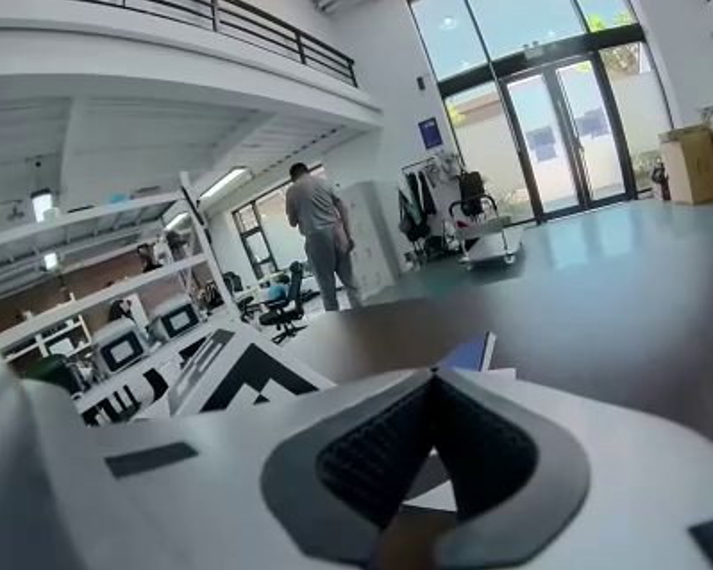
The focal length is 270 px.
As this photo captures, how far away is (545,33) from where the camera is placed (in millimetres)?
2285

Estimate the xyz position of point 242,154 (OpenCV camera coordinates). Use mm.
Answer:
(-1865, -1924, 3933)

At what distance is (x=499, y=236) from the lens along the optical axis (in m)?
3.179

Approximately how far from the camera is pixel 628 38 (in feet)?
5.217

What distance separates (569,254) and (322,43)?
4.389 meters

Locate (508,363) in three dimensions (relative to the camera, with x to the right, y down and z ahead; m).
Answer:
(0.247, 0.143, 0.408)

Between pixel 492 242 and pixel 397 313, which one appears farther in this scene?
pixel 492 242

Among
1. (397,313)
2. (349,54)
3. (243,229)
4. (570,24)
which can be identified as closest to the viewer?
(397,313)

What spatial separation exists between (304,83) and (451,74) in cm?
246.7

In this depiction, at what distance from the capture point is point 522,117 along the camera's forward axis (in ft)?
10.022

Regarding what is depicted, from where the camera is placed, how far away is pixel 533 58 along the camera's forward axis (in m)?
2.549

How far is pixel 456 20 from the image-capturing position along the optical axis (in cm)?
286.1

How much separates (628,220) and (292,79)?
4.302 meters

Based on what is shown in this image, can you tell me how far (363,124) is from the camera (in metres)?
3.605

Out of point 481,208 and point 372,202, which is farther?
point 372,202

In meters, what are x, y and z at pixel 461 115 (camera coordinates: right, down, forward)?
(1.558, -2.674, 3.484)

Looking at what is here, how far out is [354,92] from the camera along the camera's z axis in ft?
10.574

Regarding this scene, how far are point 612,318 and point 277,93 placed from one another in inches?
116.65

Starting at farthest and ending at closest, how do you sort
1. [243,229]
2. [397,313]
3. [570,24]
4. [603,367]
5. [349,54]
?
1. [243,229]
2. [349,54]
3. [570,24]
4. [397,313]
5. [603,367]

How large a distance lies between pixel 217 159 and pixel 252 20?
180.7 centimetres

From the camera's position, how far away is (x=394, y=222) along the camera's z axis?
449.9 centimetres

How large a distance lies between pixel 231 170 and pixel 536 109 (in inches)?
183.20
